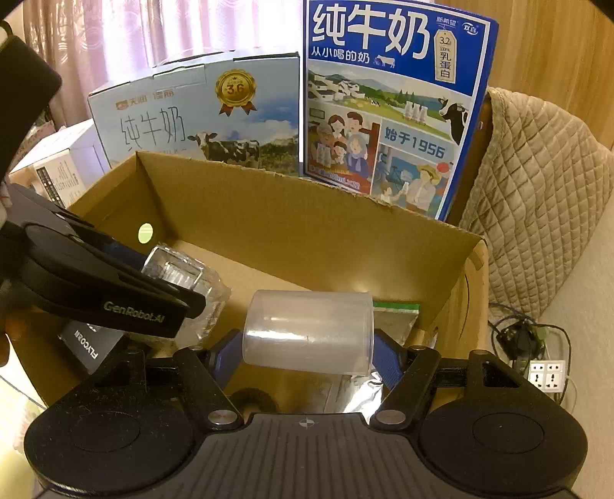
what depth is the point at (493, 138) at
About 323mm.
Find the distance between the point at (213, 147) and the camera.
About 329mm.
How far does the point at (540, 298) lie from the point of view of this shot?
About 551mm.
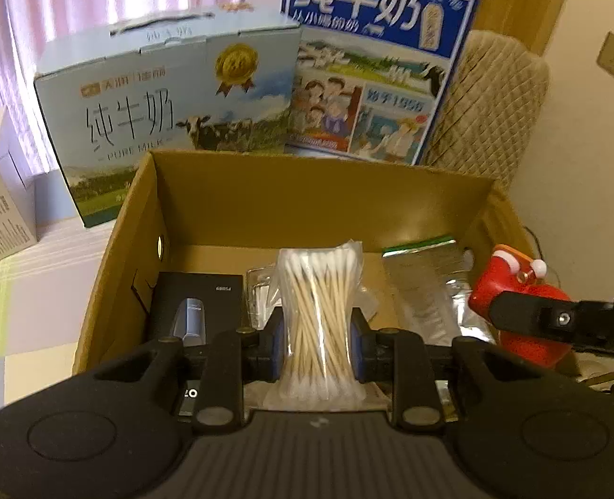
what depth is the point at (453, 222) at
About 360mm.
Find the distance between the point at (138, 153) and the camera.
About 338mm.
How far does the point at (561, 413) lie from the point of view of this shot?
About 52mm.
